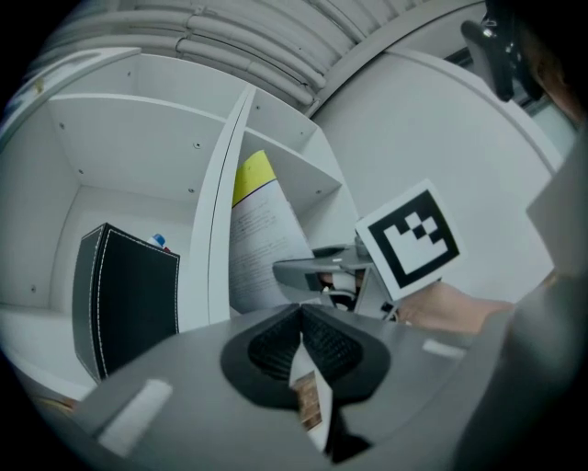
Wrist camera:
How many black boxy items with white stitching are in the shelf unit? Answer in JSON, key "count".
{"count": 1}
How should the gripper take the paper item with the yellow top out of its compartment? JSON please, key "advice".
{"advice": "Pinch it lightly by an exposed edge and pull it straight out toward the opening so it doesn't bend or catch on the shelf."}
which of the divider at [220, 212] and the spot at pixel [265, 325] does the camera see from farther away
the divider at [220, 212]
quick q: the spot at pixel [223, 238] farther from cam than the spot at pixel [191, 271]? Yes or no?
yes
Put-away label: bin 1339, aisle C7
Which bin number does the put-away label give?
Bin 1339
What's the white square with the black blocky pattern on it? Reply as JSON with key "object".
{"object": "fiducial marker"}
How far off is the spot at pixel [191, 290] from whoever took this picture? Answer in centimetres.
8.2 cm
